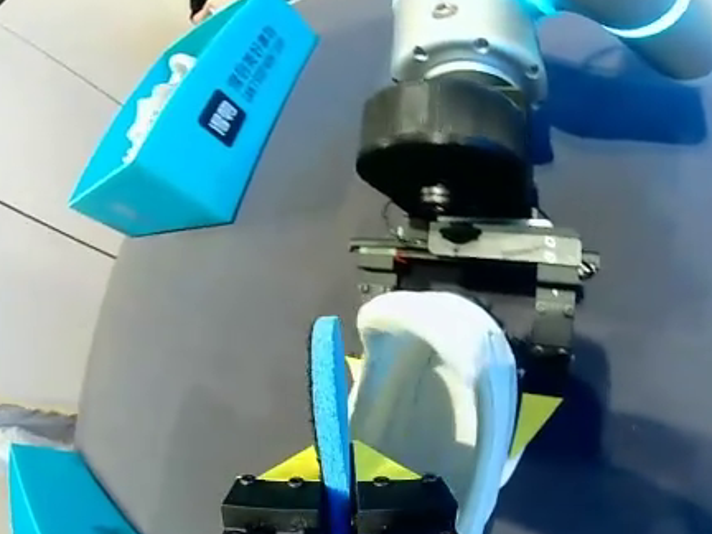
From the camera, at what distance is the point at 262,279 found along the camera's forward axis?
320 millimetres

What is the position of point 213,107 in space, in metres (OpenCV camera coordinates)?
(-0.156, -0.184, 0.340)

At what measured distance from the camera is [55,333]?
1.16 metres

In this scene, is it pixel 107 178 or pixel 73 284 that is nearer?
pixel 107 178

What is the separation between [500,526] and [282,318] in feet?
0.76

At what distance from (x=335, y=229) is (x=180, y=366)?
22.3 cm

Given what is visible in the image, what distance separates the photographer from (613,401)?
154 millimetres

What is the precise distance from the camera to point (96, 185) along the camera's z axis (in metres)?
0.33

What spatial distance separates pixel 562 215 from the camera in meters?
0.21

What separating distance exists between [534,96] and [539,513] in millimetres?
245

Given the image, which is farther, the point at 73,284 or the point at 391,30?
the point at 73,284

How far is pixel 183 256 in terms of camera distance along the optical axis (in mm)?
408

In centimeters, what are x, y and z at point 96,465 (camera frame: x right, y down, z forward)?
(-39.9, 29.0, 35.6)

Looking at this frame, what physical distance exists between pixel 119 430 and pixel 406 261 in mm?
439

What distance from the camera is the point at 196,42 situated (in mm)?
504

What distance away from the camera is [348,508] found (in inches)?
3.27

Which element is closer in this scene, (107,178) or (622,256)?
(622,256)
